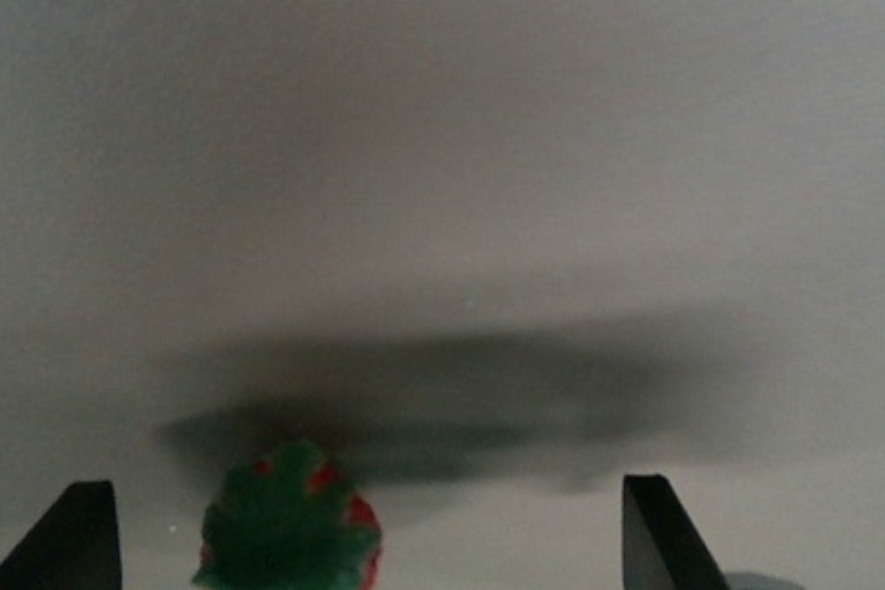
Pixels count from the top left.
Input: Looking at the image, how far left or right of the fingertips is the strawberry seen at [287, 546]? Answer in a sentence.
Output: Measured left/right from the fingertips, the strawberry seen at [287, 546] sits 1.4 cm left.
